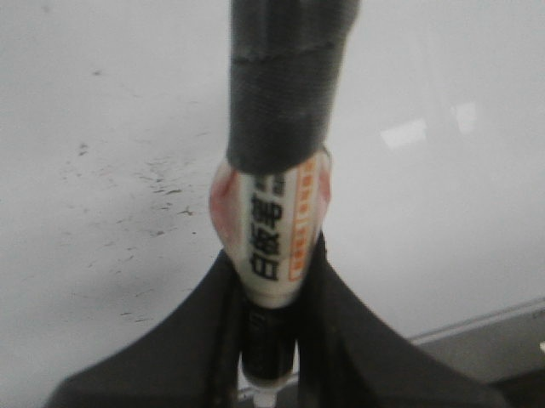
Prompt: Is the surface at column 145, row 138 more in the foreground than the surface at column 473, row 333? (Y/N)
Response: Y

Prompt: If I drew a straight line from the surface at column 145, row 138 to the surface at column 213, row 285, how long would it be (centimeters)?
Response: approx. 13.3 cm

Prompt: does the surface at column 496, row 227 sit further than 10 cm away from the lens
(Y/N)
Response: Y

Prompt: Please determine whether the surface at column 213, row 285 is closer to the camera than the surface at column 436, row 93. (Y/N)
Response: Y

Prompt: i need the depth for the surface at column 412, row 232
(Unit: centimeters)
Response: approx. 28.1 cm

